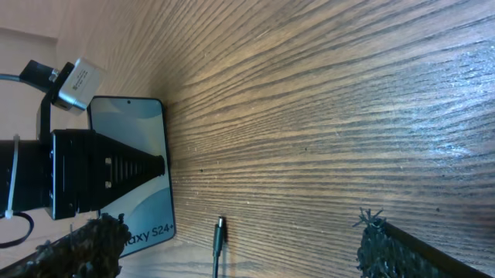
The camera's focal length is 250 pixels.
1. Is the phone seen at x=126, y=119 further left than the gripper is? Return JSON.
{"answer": true}
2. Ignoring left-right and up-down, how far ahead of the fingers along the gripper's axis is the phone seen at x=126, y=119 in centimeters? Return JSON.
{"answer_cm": 17.2}
